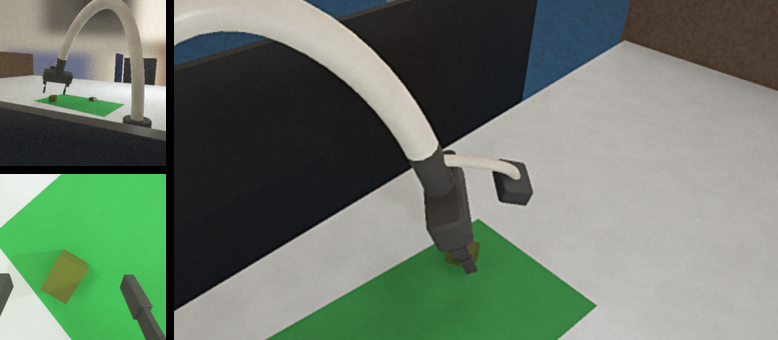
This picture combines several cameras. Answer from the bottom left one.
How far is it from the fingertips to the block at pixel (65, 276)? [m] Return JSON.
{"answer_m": 0.011}
